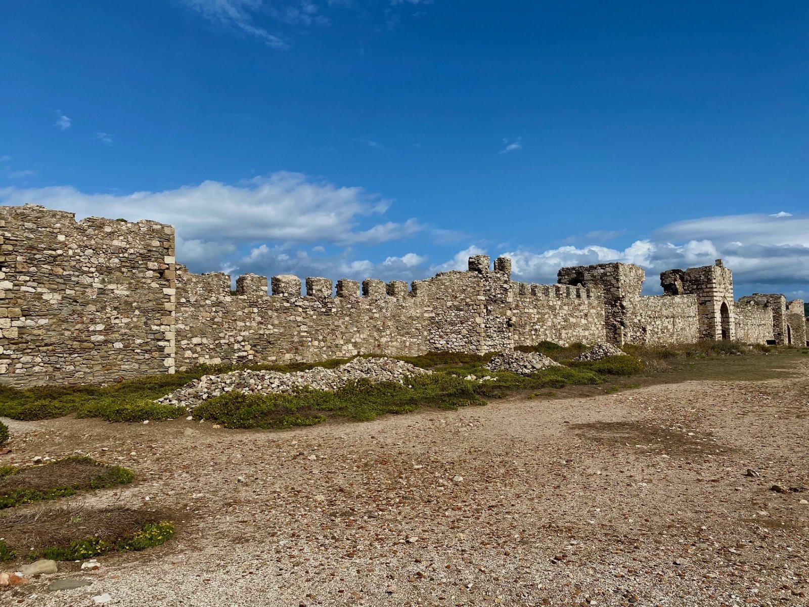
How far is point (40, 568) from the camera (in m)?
5.402
